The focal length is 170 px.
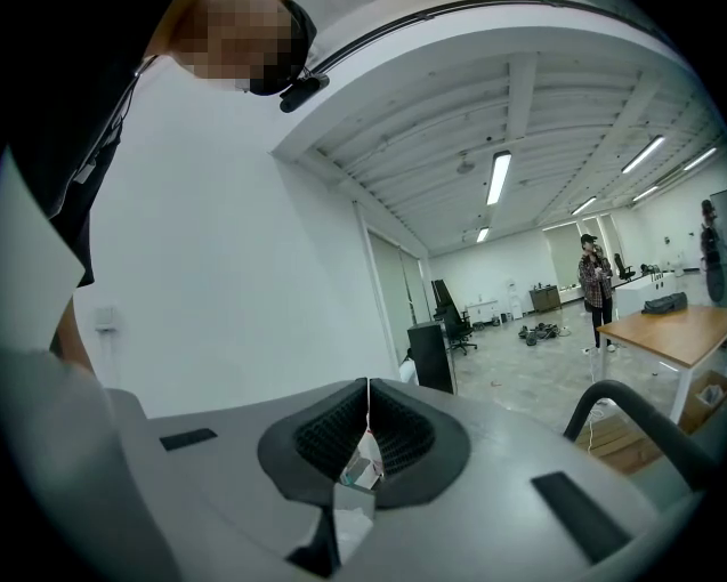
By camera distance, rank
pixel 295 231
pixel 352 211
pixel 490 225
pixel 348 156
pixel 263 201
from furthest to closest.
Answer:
pixel 490 225 → pixel 352 211 → pixel 348 156 → pixel 295 231 → pixel 263 201

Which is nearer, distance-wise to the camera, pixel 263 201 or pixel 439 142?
pixel 263 201

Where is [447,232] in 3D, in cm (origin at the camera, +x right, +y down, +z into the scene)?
(214.3, -150.9, 401.5)

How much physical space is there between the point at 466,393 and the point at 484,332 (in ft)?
10.15

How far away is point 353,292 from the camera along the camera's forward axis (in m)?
1.53

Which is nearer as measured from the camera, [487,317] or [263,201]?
[263,201]

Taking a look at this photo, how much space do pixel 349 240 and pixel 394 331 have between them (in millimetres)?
1566

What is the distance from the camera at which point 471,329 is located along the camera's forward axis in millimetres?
3741

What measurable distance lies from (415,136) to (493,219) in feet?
10.75

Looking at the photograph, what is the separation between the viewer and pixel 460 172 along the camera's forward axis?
1435 mm

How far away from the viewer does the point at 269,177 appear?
1.00m

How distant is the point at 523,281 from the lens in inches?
156.07

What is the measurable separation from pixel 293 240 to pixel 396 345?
2.11 m

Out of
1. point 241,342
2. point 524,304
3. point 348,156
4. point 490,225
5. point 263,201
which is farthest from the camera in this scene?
point 524,304

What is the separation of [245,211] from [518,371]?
346.1 cm

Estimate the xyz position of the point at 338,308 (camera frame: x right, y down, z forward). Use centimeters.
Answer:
(-19.3, 13.6, 131.5)

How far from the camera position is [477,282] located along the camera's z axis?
181.41 inches

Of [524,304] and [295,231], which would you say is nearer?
[295,231]

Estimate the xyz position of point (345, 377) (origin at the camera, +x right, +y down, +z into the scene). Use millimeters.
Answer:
(-135, 628, 1177)

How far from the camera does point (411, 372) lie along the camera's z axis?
2215 millimetres

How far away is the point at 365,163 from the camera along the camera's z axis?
1.66m

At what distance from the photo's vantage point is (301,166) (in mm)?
1292

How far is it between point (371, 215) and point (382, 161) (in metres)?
0.81
